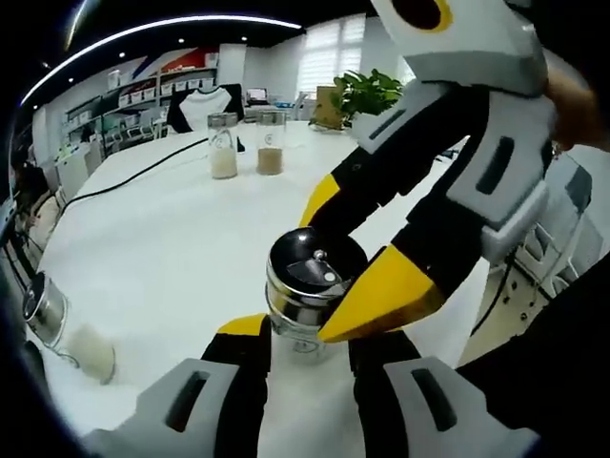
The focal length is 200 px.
Question: Find the distance between pixel column 306, row 292 and pixel column 333, row 153.
1. 398 millimeters
2. 557 millimeters
Answer: 2

Question: Is it the case that pixel column 306, row 367 is closer to the camera than pixel column 390, row 233?
1. Yes
2. No
Answer: 1

Question: What's the distance to pixel column 254, row 131 from the camera position?
1. 783 millimeters
2. 2122 millimeters
3. 1289 millimeters
4. 475 millimeters
Answer: 1

Question: Need to know how much deeper pixel column 333, row 153 is than pixel column 306, row 292.
1. 324 millimeters
2. 496 millimeters
Answer: 2

